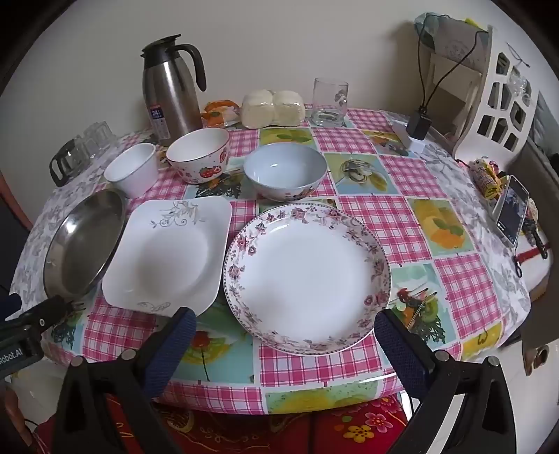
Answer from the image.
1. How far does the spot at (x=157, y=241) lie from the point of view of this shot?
10.5 inches
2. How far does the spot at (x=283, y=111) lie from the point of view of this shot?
16.1 inches
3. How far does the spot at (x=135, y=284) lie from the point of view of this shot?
8.9 inches
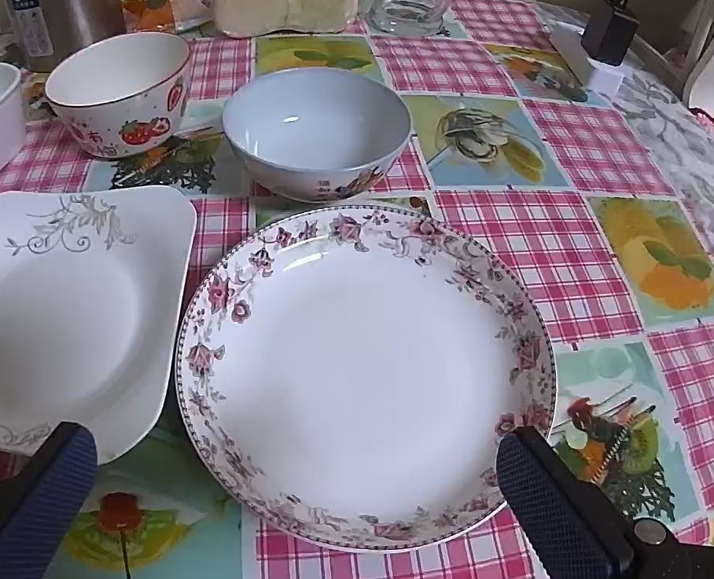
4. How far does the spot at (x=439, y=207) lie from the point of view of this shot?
12.5 inches
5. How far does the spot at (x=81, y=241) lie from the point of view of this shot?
10.3 inches
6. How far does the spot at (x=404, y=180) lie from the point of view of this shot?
13.0 inches
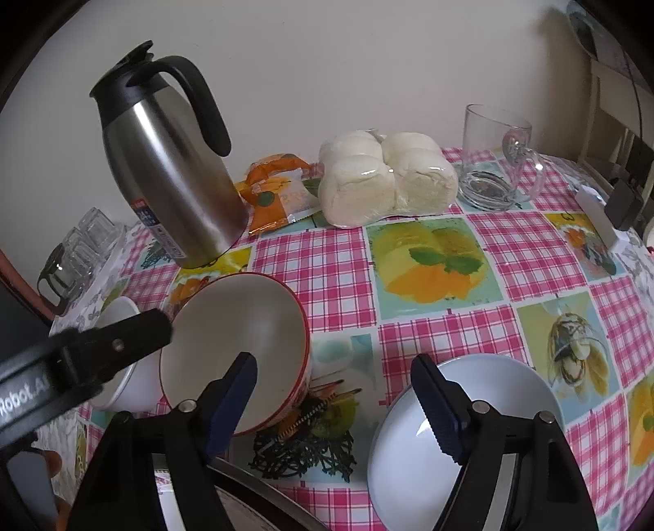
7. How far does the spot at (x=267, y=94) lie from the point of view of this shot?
11.5 inches
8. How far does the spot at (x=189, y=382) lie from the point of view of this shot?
6.0 inches
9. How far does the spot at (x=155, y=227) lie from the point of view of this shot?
9.0 inches
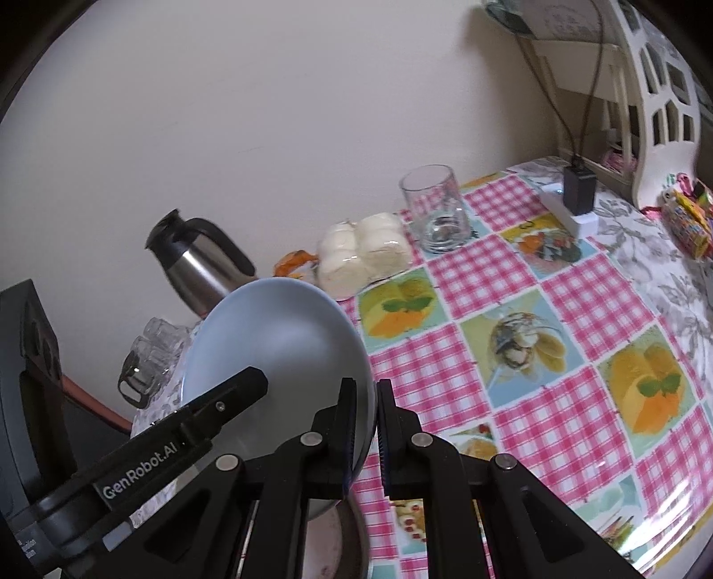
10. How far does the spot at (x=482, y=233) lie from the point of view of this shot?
15.4 inches
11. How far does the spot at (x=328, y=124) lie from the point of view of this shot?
16.1 inches
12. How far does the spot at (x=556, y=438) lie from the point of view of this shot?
7.5 inches
